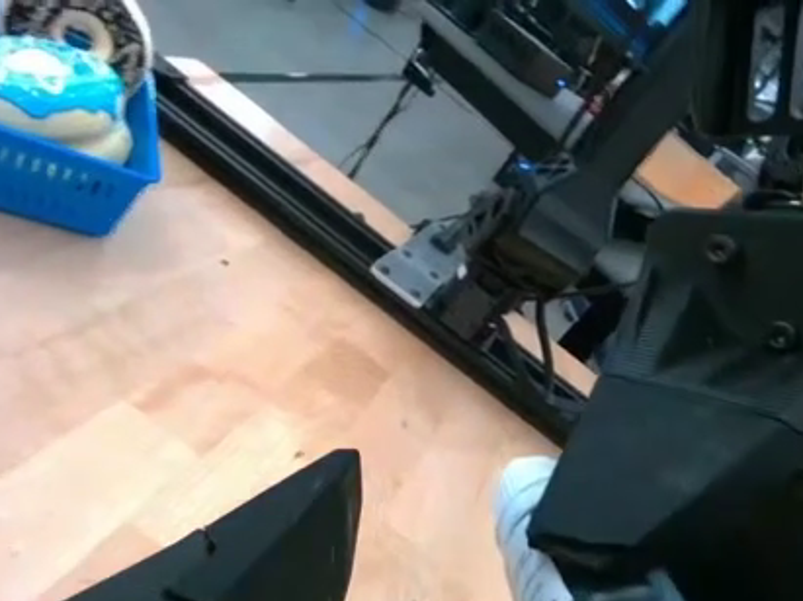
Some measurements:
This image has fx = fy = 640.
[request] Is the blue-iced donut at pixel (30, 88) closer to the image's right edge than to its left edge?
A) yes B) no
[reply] B) no
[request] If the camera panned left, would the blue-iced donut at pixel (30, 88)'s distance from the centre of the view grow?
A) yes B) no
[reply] B) no
